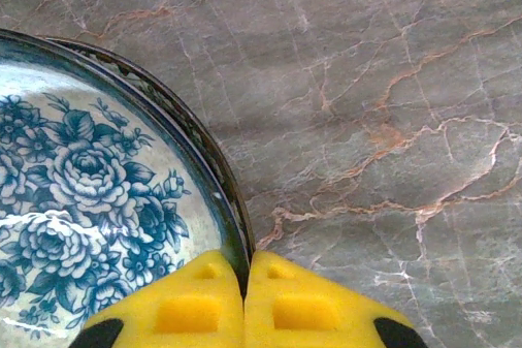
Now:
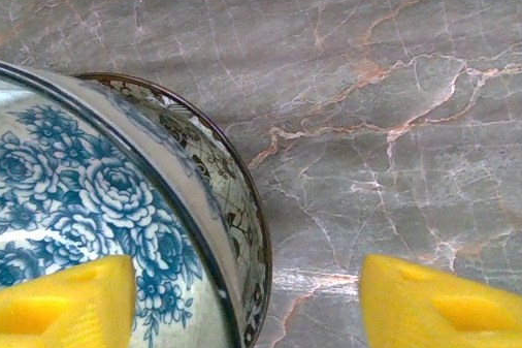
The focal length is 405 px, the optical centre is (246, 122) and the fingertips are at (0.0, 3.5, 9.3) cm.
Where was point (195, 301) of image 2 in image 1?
out of view
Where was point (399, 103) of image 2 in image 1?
[428, 178]
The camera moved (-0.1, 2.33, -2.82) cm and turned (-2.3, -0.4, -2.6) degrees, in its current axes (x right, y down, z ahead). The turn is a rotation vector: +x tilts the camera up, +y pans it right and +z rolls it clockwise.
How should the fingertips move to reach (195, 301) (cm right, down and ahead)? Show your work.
In image 1: out of view, so can't triangulate
Depth by eye ≈ 11.7 cm
Right of the camera = (x - centre x) · depth / focal length = (195 - 246) · 11.7 / 405 = -1.5 cm
Down from the camera = (y - centre y) · depth / focal length = (301 - 122) · 11.7 / 405 = 5.2 cm
From the fingertips = (right, down, depth) - fingertips = (-1.5, 5.2, 11.7) - (0.0, 3.5, 9.3) = (-1.5, 1.7, 2.4) cm
Between the fingers? no
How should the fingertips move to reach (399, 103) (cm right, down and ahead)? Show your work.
In image 1: (428, 178)
Lens distortion: small
Without the rotation = (428, 178) rotated by (2.3, 0.4, 2.6) degrees = (428, 170)
Parallax in y = 170 - 103 = 67 px
Pixels from centre = 170 - 122 = 48 px
Depth = (focal length · move down - pixels from centre · move ahead) / parallax = (405 · 2.33 - 48 · (-2.82)) / 67 = (943.65 - (-135.36)) / 67 = 1079.01 / 67 = 16.1 cm
Right of the camera = (x - centre x) · depth / focal length = (399 - 246) · 16.1 / 405 = 6.1 cm
Down from the camera = (y - centre y) · depth / focal length = (103 - 122) · 16.1 / 405 = -0.8 cm
From the fingertips = (right, down, depth) - fingertips = (6.1, -0.8, 16.1) - (0.0, 3.5, 9.3) = (6.1, -4.3, 6.8) cm
Between the fingers? no
